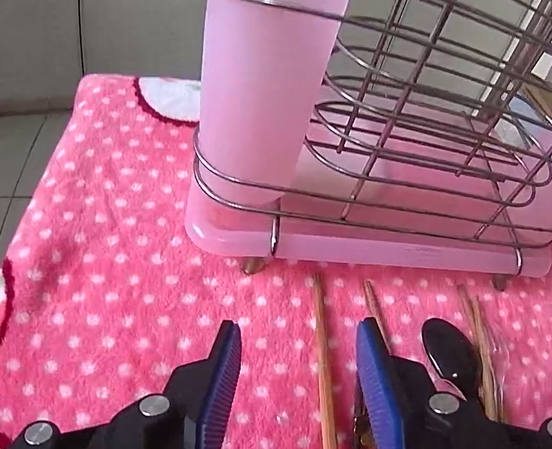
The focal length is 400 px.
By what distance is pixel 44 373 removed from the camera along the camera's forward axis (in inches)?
6.91

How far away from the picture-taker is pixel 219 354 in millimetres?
98

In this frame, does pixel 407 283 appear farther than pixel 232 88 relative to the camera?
Yes

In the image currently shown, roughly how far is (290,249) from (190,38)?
852mm

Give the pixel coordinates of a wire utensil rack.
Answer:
(434, 129)

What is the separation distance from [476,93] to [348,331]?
45.68 inches

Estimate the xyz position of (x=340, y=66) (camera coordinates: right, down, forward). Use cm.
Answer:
(17.1, -42.9, 101.3)

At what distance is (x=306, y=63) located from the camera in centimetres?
15.5

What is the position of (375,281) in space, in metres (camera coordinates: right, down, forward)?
(0.066, 0.038, 0.257)

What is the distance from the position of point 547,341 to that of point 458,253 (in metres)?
0.116

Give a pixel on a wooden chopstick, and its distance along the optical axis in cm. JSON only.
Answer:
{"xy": [328, 433], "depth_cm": 18.1}

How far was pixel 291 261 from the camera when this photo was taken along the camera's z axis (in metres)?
0.254

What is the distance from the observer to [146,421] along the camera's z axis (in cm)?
7.1

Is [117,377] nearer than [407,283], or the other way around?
[117,377]

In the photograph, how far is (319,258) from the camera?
0.748 ft

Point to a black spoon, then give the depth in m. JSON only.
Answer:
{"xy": [450, 362], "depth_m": 0.218}

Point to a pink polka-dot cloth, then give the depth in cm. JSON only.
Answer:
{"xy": [124, 297], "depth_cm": 21.7}

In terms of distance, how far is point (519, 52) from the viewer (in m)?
0.489

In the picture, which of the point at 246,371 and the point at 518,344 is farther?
the point at 518,344

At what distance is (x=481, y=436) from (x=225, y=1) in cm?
15.7

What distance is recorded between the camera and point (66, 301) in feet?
0.681
